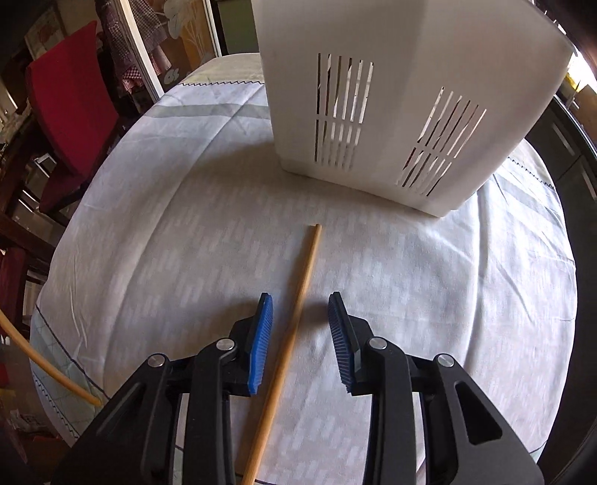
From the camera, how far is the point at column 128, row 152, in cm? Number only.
18.8
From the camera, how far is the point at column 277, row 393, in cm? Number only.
10.8
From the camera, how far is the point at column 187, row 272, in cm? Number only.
13.7
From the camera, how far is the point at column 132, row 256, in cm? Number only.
14.3
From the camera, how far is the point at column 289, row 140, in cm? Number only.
13.0
